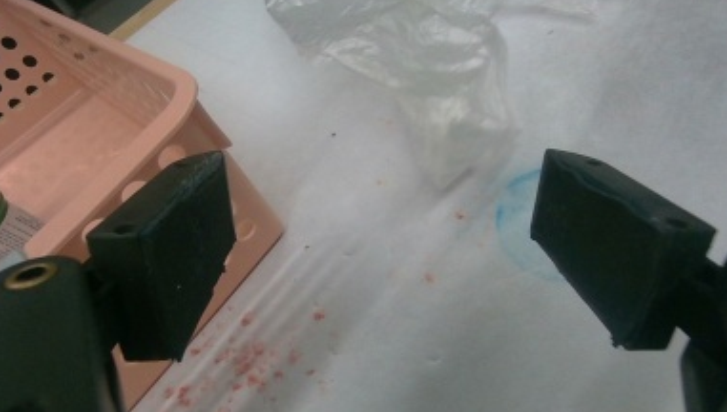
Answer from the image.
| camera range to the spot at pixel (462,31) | 23.0 cm |
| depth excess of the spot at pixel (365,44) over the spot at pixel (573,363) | 12.4 cm |
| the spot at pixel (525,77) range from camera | 19.8 cm |
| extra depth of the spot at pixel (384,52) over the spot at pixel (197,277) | 15.7 cm |
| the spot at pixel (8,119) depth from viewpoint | 30.4 cm |
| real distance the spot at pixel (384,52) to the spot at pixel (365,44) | 1.7 cm |
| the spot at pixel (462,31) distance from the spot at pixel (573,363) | 17.9 cm |
